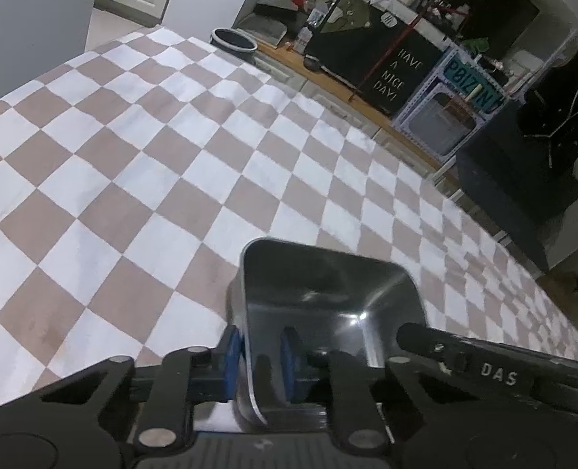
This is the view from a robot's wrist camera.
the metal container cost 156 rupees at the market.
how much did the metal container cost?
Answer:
156 rupees
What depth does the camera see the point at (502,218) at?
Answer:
159 cm.
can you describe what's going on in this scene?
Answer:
a black gripper is at the bottom of the view, right by a metal container with rounded corners. the container sits on a brown and white checked surface. there's some clutter along the far edge, including a dark item with pale lettering on it.
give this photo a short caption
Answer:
gripper reaching over a tabletop
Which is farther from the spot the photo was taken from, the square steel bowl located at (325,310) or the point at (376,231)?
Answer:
The point at (376,231).
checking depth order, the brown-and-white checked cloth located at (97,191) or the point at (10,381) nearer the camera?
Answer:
The point at (10,381).
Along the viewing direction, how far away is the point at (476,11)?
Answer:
145 cm.
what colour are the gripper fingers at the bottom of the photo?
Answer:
black
